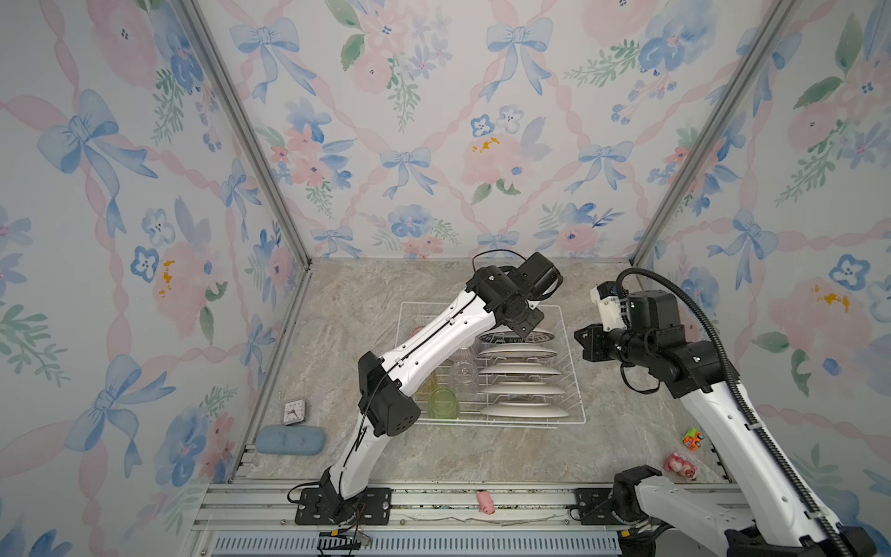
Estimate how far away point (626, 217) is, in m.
1.131
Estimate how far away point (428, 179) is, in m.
1.029
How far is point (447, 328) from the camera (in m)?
0.515
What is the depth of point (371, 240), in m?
1.201
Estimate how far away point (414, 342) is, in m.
0.515
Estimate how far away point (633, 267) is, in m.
1.253
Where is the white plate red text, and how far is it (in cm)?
(510, 368), 84.5 cm
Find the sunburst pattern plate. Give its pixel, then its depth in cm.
(518, 352), 94.0 cm
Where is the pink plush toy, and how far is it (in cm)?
(674, 463), 78.3 cm
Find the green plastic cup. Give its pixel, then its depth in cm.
(443, 401), 79.8 cm
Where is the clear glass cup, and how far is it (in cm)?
(465, 374), 84.0 cm
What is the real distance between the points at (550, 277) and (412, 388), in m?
0.293
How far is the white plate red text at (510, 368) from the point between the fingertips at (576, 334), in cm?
18.7
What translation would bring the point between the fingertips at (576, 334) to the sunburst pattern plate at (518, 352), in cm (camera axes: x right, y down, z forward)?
-8.4, 7.1, 20.0
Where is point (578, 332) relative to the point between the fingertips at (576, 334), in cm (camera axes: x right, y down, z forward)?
0.0, -0.7, -1.4
